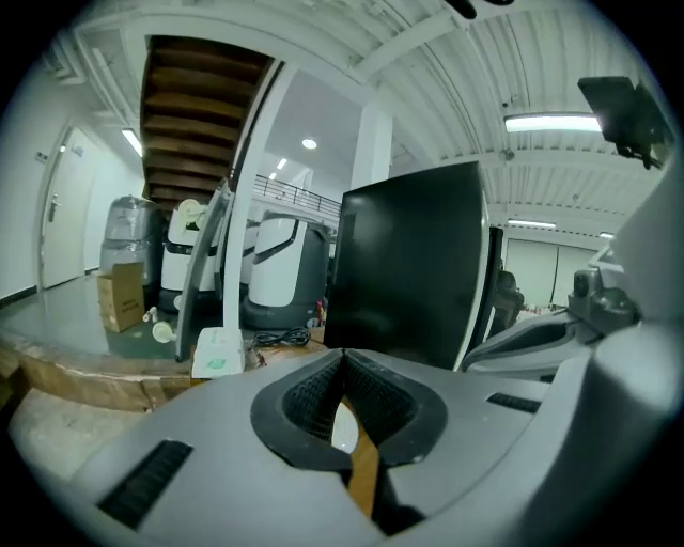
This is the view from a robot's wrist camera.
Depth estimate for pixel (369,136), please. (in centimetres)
Around 183.0 centimetres.
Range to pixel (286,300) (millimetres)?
Around 1589 millimetres.
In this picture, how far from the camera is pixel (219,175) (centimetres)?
Around 217.5 centimetres.
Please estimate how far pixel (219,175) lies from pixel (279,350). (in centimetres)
Around 326.0 centimetres.
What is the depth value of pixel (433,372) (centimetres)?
Around 6.4 centimetres.
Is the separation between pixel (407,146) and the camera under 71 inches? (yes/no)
No.
